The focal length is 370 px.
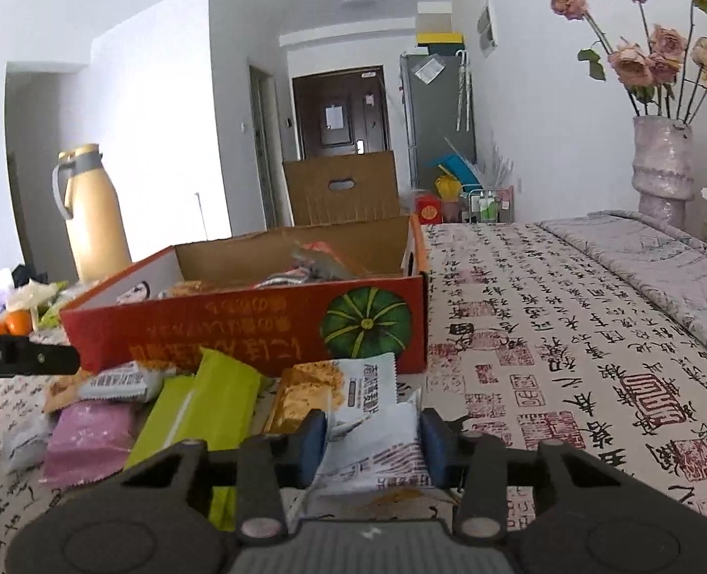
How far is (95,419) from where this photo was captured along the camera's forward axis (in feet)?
0.622

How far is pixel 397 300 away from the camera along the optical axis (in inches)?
8.88

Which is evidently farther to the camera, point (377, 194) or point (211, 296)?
point (377, 194)

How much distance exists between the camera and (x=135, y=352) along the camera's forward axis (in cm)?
26.7

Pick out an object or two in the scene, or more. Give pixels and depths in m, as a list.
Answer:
- red cardboard box (251,329): 0.244 m
- white snack packet (379,450): 0.113 m
- cracker packet (341,388): 0.216 m
- tabletop (573,369): 0.221 m
- pink packet (87,443): 0.167 m
- green packet (206,409): 0.178 m

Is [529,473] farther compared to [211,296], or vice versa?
[211,296]

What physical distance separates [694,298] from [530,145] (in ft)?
4.943

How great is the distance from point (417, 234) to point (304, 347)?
14.6cm

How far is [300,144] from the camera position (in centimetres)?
463.6

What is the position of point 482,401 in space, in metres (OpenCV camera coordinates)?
(0.077, 0.068, 0.207)

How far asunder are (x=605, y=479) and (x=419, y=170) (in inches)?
122.51

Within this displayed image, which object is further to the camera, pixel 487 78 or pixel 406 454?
pixel 487 78

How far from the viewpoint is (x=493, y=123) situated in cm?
216.8

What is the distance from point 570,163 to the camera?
3.731 ft

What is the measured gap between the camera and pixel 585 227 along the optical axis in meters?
0.577

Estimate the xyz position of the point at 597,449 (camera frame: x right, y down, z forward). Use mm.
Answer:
(127, 81, 151)

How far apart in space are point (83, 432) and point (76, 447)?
17 millimetres

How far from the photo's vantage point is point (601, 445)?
0.497ft
